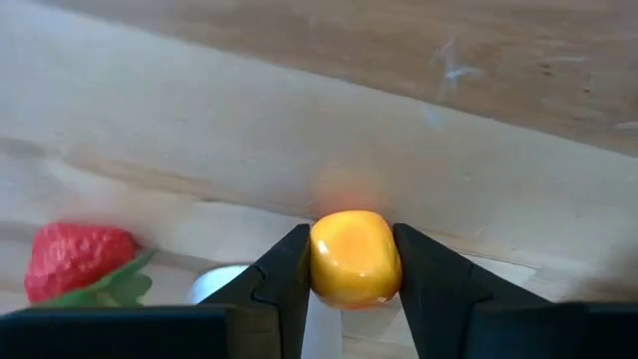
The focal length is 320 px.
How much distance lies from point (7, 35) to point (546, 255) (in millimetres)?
187

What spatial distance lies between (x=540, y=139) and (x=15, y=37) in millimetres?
146

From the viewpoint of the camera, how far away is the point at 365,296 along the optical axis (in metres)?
0.09

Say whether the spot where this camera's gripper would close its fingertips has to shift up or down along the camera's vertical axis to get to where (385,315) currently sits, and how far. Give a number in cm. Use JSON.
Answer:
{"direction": "down", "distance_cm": 4.7}

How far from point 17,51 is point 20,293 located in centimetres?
15.8

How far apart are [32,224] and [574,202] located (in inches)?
8.29

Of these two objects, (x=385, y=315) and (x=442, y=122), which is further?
(x=385, y=315)

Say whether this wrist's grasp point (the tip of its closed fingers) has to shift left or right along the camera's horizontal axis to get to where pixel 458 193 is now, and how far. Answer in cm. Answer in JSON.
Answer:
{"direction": "right", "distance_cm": 3.4}

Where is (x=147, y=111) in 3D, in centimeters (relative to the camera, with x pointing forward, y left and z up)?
(9.6, 5.3, 2.0)

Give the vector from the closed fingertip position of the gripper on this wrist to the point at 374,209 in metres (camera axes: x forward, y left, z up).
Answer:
(0.005, -0.007, 0.008)

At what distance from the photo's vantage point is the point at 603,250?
12.0 cm

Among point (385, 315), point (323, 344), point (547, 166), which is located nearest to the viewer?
point (547, 166)

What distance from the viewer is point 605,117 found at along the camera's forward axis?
0.09 meters

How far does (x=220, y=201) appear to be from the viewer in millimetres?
118

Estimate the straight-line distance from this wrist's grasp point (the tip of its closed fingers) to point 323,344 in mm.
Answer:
49

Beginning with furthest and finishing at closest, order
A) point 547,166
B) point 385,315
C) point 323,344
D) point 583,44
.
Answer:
1. point 385,315
2. point 323,344
3. point 547,166
4. point 583,44

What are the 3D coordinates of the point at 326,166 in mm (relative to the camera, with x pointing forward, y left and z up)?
(104, 0, 4)

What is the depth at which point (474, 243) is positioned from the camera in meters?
0.12

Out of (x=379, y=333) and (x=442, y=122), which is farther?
(x=379, y=333)

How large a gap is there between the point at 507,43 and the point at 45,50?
0.12 m

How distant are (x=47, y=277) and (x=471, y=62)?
143 mm

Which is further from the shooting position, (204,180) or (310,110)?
(204,180)

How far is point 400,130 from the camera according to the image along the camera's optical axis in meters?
0.09

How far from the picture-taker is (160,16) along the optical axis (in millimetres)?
78

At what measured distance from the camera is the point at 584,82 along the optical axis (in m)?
0.08

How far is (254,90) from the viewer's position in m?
0.09

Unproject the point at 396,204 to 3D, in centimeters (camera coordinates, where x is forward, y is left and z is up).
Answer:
(11.2, -2.5, -0.9)
